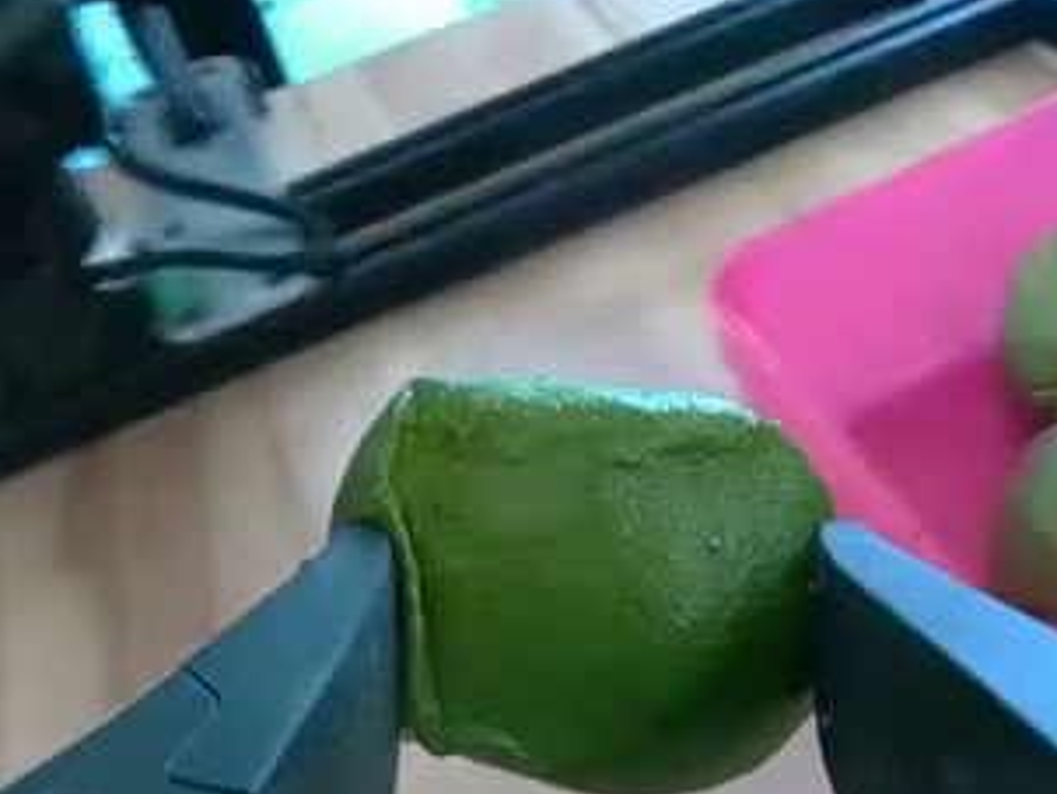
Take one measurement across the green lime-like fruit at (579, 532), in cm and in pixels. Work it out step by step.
Actual span ≈ 3.5 cm
Edges: (549, 780), (597, 391)
Span in the image = sqrt((597 - 549)^2 + (780 - 391)^2) = 392 px
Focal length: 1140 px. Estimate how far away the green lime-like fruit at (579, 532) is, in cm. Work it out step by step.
Distance = focal length * actual span / span in the image = 1140 * 3.5 / 392 = 10.2 cm
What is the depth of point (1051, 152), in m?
0.30
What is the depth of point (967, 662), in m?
0.07
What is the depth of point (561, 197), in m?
0.40
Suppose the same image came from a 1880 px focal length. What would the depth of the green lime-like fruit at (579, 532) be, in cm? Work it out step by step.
Distance = focal length * actual span / span in the image = 1880 * 3.5 / 392 = 16.8 cm
